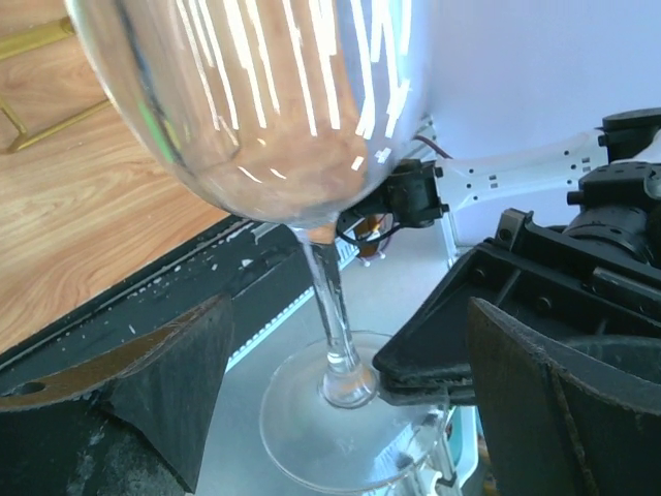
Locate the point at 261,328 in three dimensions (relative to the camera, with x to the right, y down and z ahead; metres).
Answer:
(-0.080, 0.094, 0.528)

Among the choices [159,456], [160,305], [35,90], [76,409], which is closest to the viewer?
[76,409]

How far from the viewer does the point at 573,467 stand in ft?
0.241

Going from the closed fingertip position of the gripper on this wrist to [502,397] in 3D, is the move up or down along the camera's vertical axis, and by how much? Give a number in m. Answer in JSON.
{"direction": "down", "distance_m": 0.018}

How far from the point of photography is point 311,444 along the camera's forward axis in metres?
0.142

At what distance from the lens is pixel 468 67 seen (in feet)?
2.624

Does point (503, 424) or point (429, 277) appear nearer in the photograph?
point (503, 424)

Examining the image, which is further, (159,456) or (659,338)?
(659,338)

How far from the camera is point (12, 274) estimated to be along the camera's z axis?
1.127 feet

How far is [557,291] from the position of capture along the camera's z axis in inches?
6.92

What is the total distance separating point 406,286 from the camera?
31.30 inches

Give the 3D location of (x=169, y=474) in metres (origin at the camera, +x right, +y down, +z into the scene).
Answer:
(-0.034, 0.049, 0.096)

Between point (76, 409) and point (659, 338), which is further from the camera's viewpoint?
point (659, 338)

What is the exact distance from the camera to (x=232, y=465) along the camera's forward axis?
496 millimetres

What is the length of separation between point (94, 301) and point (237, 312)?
0.497 feet

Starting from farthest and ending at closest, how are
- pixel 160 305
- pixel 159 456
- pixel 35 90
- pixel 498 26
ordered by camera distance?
1. pixel 498 26
2. pixel 160 305
3. pixel 35 90
4. pixel 159 456

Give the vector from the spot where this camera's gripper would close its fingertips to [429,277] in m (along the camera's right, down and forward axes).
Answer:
(0.187, 0.038, 0.714)

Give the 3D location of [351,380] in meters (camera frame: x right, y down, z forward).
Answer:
(0.007, 0.044, 0.148)

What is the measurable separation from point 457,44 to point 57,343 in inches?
29.92

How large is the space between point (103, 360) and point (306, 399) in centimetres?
7.8

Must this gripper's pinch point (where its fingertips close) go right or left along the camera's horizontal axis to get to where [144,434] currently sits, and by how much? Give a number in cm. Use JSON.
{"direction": "left", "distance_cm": 4.0}

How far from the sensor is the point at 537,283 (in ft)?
0.590

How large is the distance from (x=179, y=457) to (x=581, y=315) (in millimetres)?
152

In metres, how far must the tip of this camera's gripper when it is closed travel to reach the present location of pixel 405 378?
0.035

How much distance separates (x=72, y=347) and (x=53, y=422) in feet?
1.199

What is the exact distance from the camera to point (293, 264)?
0.570m

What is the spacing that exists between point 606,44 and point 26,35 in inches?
29.44
